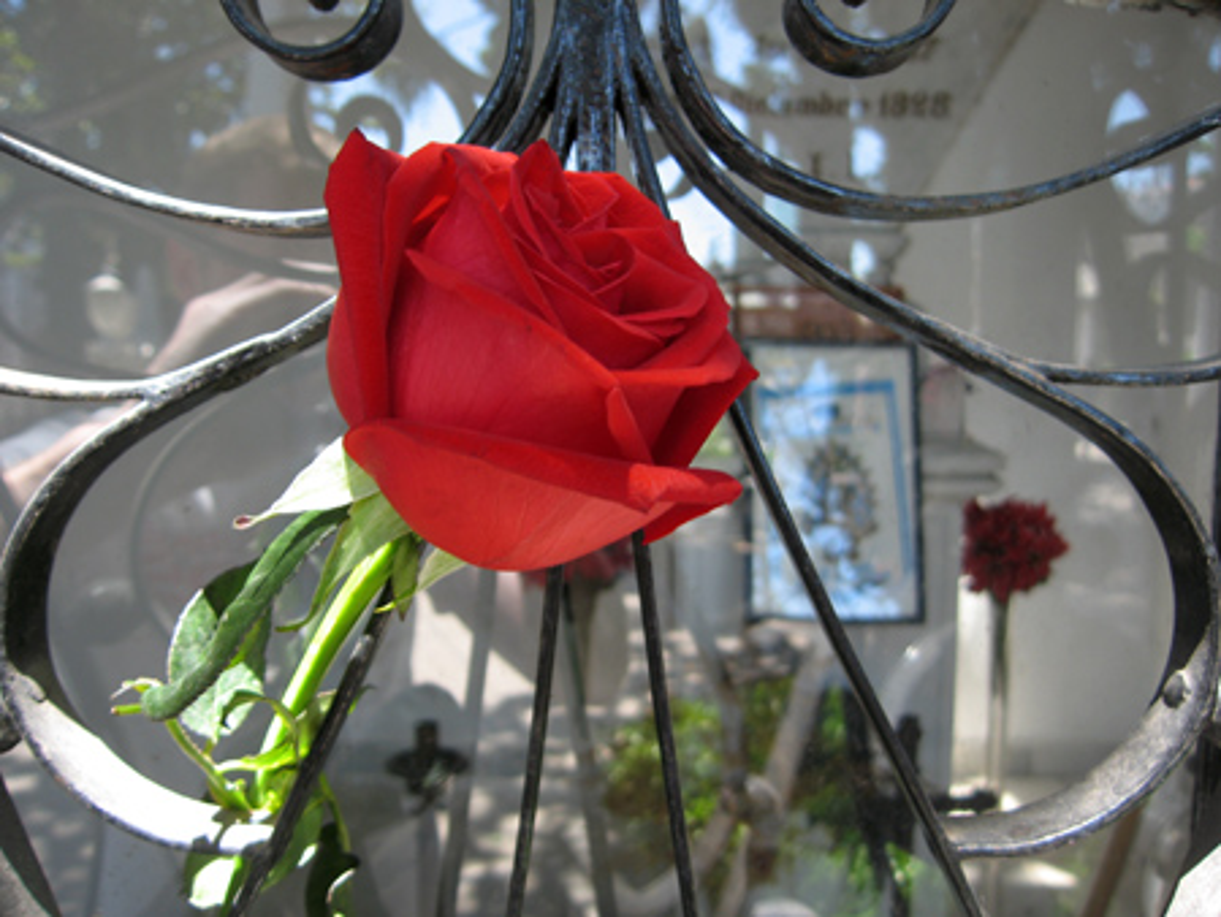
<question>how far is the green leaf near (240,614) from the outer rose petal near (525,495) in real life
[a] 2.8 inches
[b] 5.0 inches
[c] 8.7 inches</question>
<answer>a</answer>
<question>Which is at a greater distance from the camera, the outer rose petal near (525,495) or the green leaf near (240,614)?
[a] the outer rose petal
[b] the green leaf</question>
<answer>b</answer>
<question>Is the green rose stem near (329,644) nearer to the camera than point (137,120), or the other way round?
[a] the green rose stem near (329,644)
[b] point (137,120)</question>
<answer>a</answer>
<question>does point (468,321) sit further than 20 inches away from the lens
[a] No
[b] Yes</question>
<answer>a</answer>
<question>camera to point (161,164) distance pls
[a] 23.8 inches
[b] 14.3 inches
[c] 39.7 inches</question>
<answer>b</answer>
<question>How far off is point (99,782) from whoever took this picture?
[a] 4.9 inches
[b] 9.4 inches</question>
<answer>b</answer>
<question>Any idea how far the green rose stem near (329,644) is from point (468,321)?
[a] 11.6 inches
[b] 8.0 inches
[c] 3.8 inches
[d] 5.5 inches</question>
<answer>c</answer>
